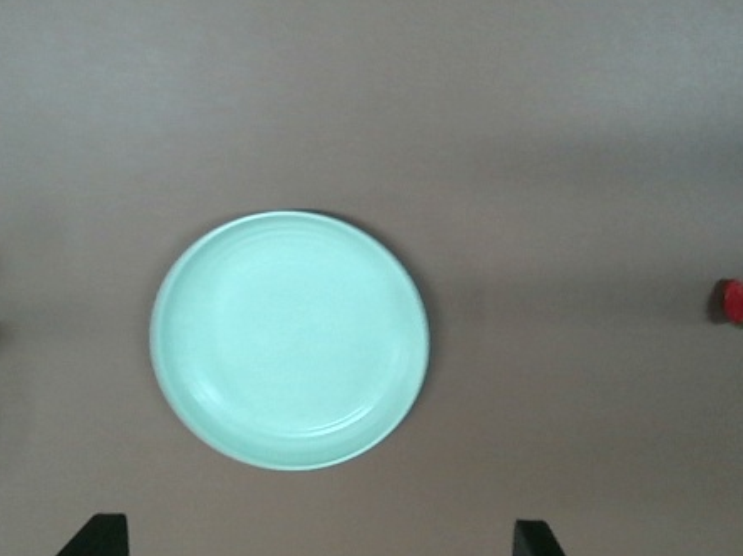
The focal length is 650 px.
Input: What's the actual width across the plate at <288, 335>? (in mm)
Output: 201 millimetres
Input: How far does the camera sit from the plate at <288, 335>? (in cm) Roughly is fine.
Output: 49 centimetres
